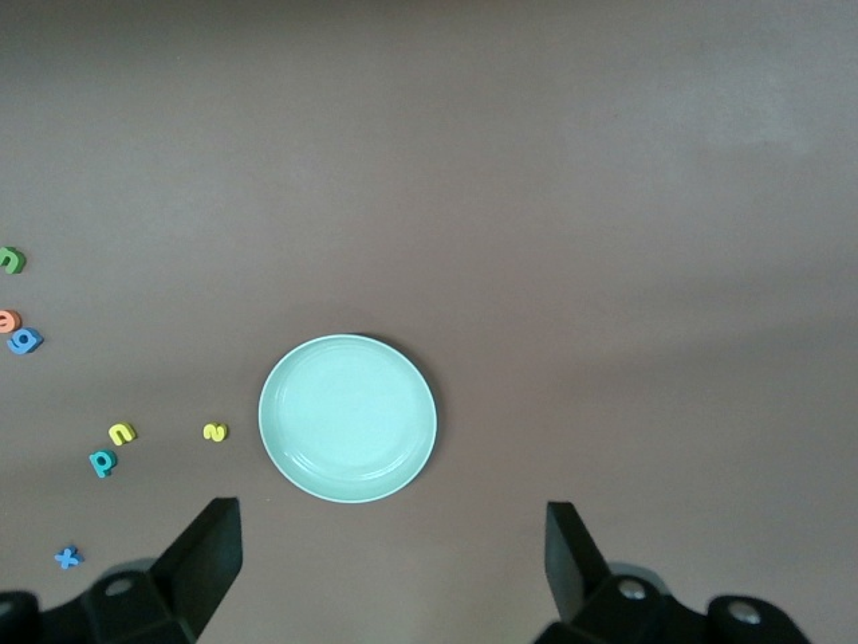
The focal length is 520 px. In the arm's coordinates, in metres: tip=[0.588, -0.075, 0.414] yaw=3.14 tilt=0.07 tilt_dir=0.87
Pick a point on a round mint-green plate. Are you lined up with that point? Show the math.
Round mint-green plate: pixel (346, 408)
Where the gripper would land: (436, 314)
Gap right in the picture ≈ -0.103 m
Gap up in the picture ≈ -0.107 m
Picture right, in the arm's axes = (cos(yaw), sin(yaw)) = (cos(3.14), sin(3.14)) = (-1.000, 0.002)
Picture up, in the arm's axes = (-sin(yaw), cos(yaw)) = (-0.002, -1.000)
Move = gap right × picture right + gap up × picture up = -0.103 × (-1.000, 0.002) + (-0.107) × (-0.002, -1.000) = (0.103, 0.107) m
New position = tip + move = (0.588, -0.075) + (0.103, 0.107) = (0.691, 0.032) m
Length of the move = √(0.103² + 0.107²) = 0.149 m
Lined up (within 0.02 m)? 0.149 ≥ 0.02, so no
